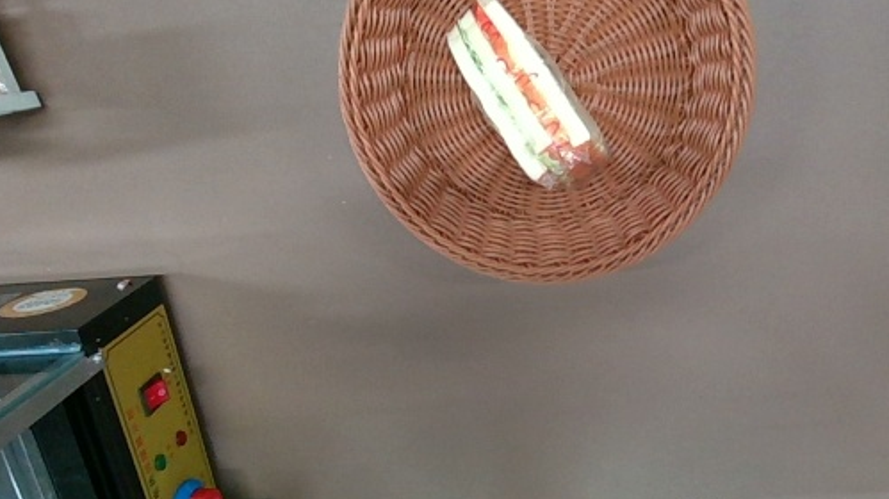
Would you mind estimating how wide the sandwich at pixel (524, 89) is (inches)? -> 2.1 in
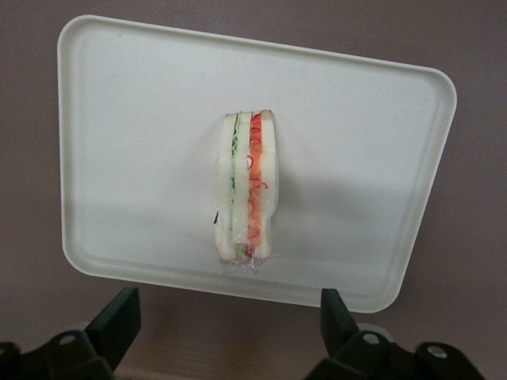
Would you mind estimating how wide the tray at pixel (142, 95) is (inches)? -> 10.6 in
